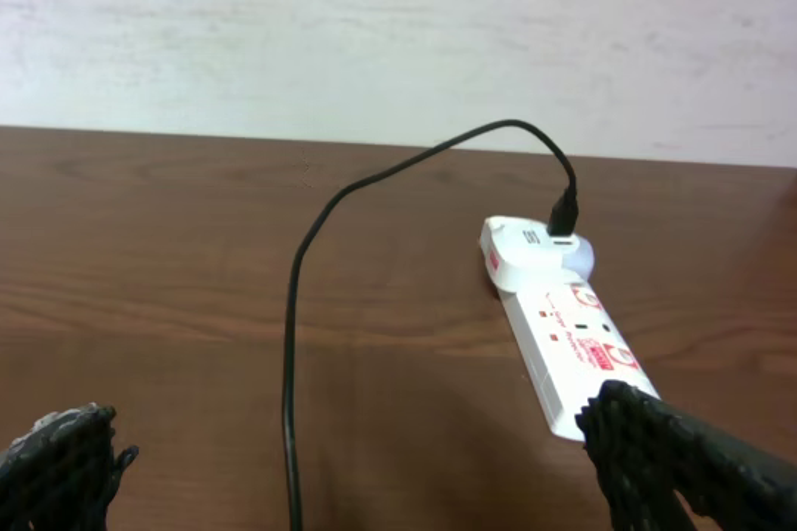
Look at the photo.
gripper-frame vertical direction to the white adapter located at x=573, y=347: down
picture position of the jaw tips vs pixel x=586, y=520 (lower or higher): higher
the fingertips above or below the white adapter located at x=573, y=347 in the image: below
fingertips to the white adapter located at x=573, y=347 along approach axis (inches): 6.5
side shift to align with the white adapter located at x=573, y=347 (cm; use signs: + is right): +14.0
